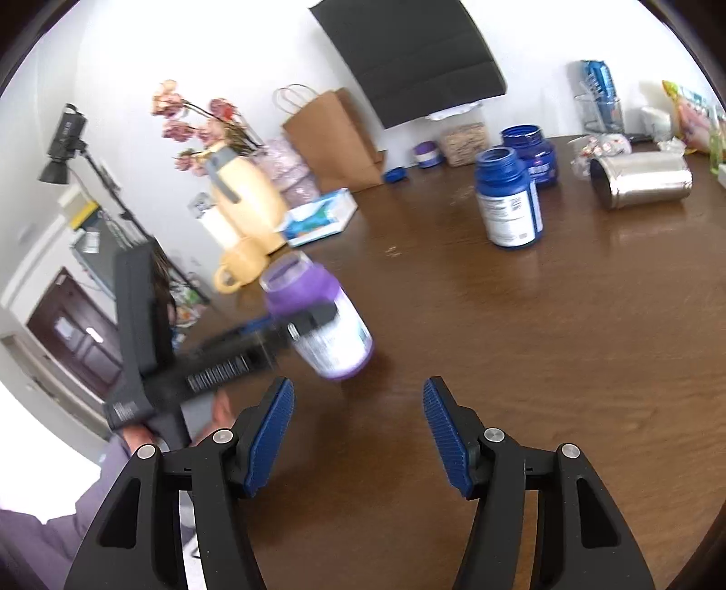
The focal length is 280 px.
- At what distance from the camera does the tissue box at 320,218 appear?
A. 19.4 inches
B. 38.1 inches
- A
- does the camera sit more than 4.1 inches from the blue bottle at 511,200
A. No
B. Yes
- B
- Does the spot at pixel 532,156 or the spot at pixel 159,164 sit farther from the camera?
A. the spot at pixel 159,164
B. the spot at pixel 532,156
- A
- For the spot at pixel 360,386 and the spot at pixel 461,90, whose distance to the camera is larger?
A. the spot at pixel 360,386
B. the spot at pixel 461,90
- B
